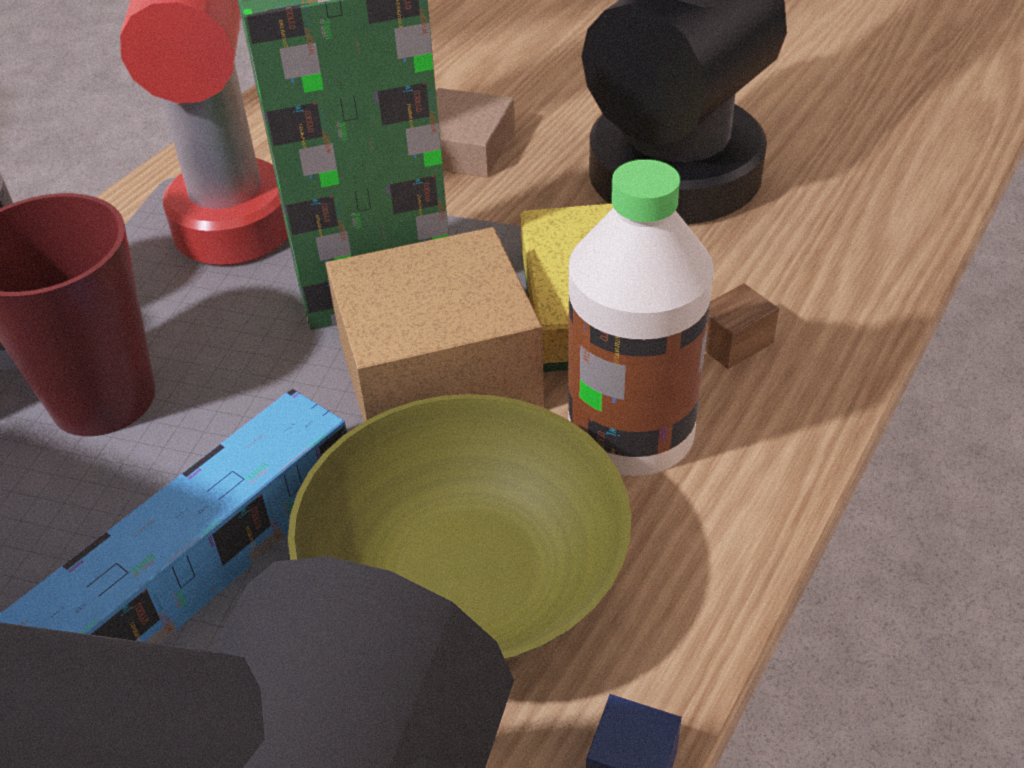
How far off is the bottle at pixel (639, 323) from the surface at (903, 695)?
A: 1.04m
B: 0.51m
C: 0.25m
A
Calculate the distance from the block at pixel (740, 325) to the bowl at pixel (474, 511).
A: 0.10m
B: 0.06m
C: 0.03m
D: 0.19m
D
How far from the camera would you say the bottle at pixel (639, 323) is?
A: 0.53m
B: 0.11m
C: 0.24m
A
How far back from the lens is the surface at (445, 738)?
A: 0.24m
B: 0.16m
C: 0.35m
C
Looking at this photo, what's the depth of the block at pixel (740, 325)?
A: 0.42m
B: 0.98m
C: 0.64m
C
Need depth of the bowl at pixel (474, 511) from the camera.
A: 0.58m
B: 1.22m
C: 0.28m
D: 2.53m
A
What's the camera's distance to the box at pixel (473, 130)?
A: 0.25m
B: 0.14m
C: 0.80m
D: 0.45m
C
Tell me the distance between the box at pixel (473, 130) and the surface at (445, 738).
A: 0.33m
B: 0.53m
B
